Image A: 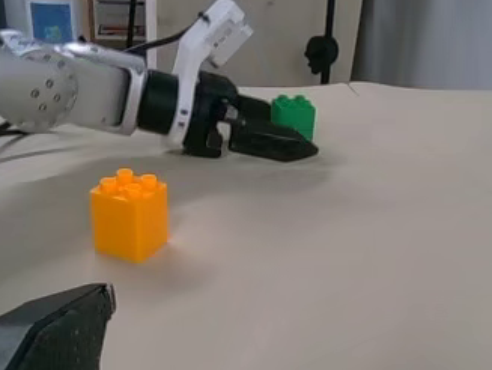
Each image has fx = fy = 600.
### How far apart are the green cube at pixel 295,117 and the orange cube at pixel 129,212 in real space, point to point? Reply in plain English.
That's roughly 237 mm.

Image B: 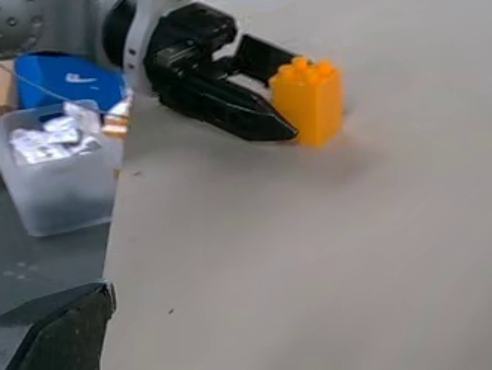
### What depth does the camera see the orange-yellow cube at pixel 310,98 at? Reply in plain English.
Somewhere near 337 mm.

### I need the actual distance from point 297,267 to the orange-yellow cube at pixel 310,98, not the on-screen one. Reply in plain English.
My estimate is 116 mm.

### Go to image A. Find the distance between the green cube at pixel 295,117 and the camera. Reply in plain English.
Roughly 531 mm.

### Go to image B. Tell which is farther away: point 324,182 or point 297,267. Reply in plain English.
Point 324,182, I'd say.

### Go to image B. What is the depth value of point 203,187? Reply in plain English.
Roughly 323 mm.

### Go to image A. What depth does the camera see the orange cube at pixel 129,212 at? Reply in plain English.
Approximately 334 mm.

